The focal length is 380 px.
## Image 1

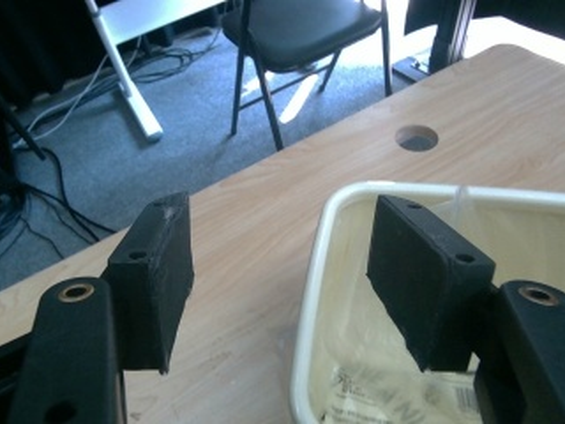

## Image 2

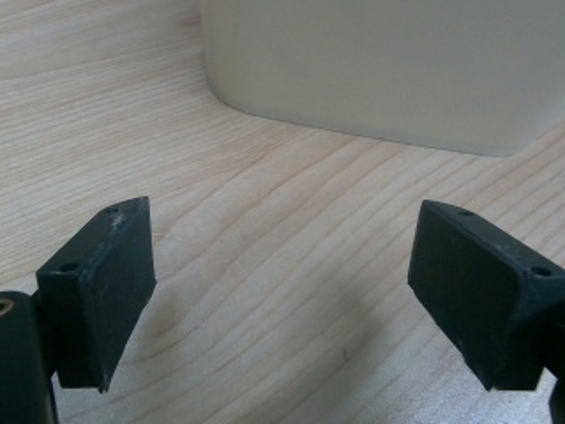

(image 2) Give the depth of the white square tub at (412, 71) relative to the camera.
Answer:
0.13 m
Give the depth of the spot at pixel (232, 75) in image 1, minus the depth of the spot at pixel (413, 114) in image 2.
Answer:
1.59 m
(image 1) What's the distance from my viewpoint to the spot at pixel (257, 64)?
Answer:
1.01 m
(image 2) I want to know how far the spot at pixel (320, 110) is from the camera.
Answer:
0.15 m
